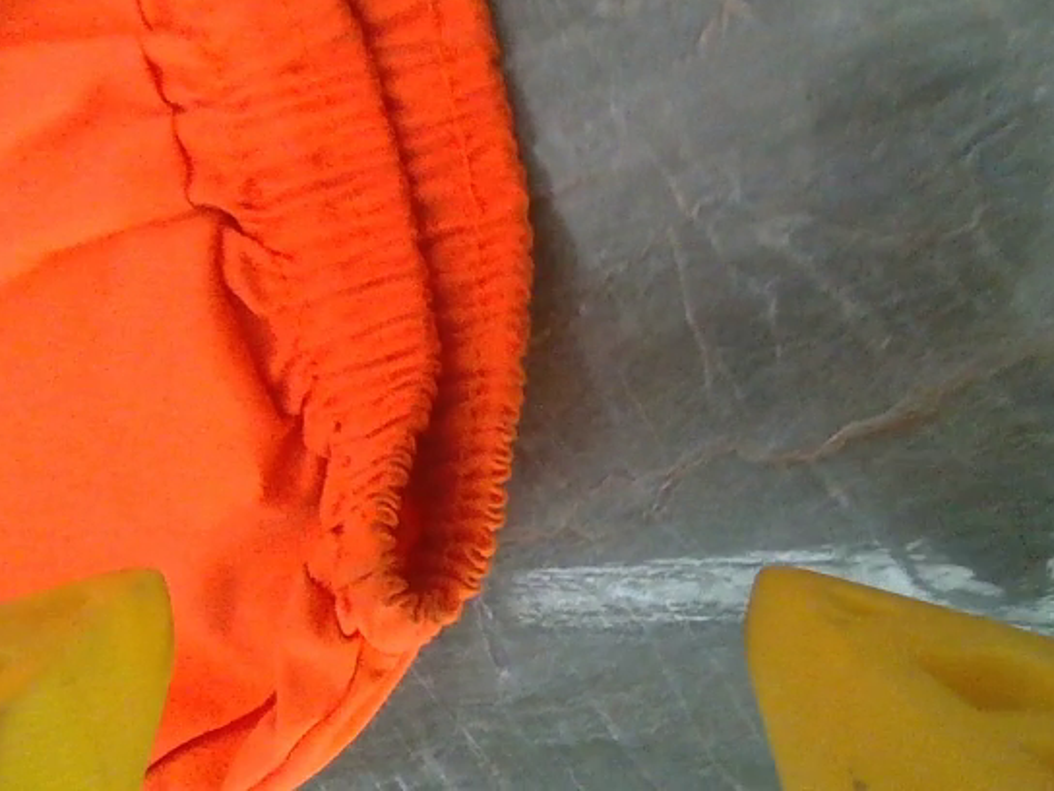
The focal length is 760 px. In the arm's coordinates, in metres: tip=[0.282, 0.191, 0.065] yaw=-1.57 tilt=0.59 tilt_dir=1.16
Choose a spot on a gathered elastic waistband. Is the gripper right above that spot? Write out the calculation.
Gathered elastic waistband: at (411, 348)
Going straight down, the gripper lands at: (605, 463)
Error right in the image ≈ -0.026 m
Error up in the image ≈ 0.022 m
Image right, in the arm's axes = (cos(yaw), sin(yaw)) = (cos(-1.57), sin(-1.57)) = (0.001, -1.000)
Image up, in the arm's axes = (-sin(yaw), cos(yaw)) = (1.000, 0.001)
Move = error right × image right + error up × image up = -0.026 × (0.001, -1.000) + 0.022 × (1.000, 0.001) = (0.022, 0.026) m
Goal = tip + move = (0.282, 0.191) + (0.022, 0.026) = (0.304, 0.217) m
Distance to move = √(0.022² + 0.026²) = 0.034 m
Lined up (within 0.02 m)? 0.034 ≥ 0.02, so no
